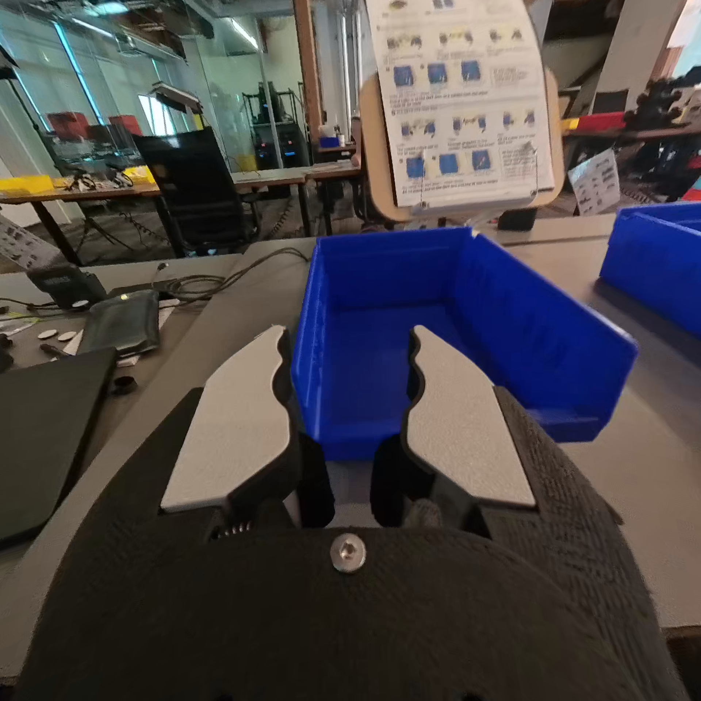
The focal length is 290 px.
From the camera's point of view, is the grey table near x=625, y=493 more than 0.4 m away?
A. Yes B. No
B
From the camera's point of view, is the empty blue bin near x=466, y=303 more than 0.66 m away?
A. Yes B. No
B
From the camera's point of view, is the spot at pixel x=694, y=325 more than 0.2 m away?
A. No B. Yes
B
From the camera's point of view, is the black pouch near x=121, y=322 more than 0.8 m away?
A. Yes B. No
B
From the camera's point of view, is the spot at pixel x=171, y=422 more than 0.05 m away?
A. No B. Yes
B
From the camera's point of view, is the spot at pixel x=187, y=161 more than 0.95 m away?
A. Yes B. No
A
